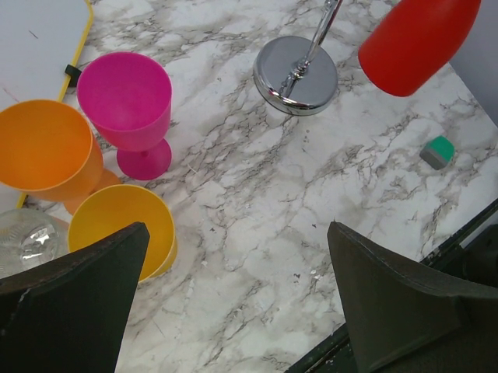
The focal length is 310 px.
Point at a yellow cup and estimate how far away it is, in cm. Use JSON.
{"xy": [117, 206], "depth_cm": 27.7}
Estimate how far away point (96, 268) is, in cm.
9.9
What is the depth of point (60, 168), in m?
0.325
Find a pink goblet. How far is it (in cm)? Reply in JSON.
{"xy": [125, 91], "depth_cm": 32.3}
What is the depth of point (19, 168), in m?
0.279
